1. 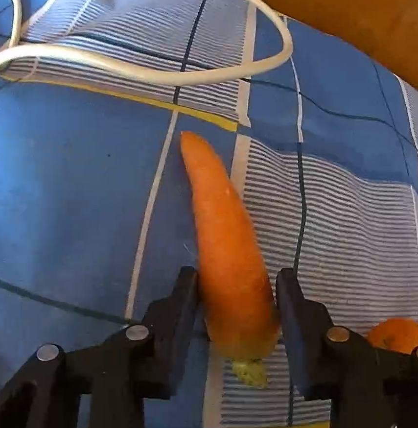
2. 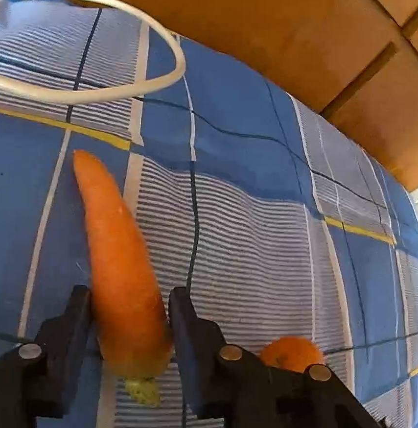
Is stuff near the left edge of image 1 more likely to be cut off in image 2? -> yes
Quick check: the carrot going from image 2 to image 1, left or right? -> right
